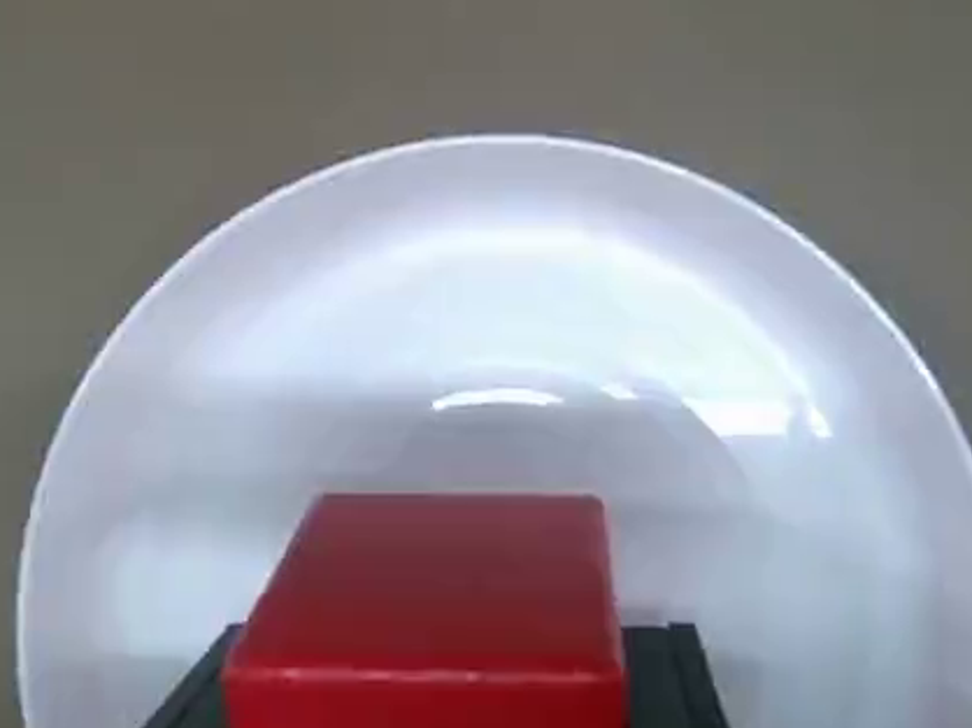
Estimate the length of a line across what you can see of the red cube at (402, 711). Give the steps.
Actual size ~ 4.6 cm
Edge pixels: (229, 711), (624, 711)
Size in pixels = 624 - 229 = 395 px
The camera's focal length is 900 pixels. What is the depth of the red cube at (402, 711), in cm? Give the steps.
Depth = focal length * actual size / size in pixels = 900 * 4.6 / 395 = 10.5 cm
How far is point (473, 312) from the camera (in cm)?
18.5
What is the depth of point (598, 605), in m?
0.117
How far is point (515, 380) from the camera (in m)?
0.184
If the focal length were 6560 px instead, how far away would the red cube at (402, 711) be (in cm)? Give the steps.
Depth = focal length * actual size / size in pixels = 6560 * 4.6 / 395 = 76.4 cm
